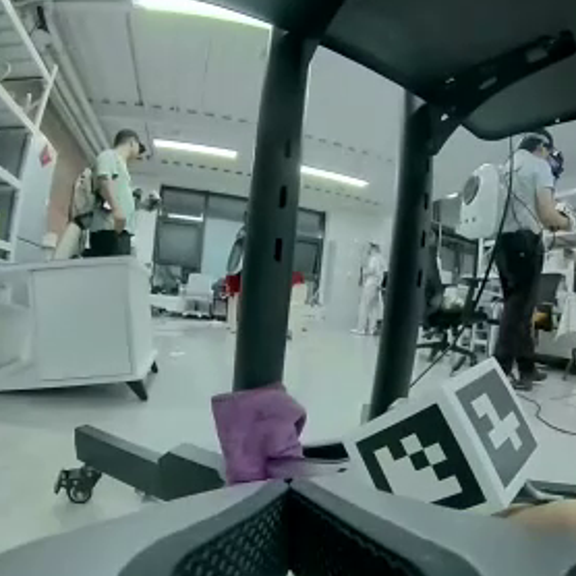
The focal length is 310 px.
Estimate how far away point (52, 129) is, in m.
2.890
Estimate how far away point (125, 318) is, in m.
0.840
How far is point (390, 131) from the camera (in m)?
3.700
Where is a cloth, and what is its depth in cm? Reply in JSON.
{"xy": [257, 429], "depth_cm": 26.7}
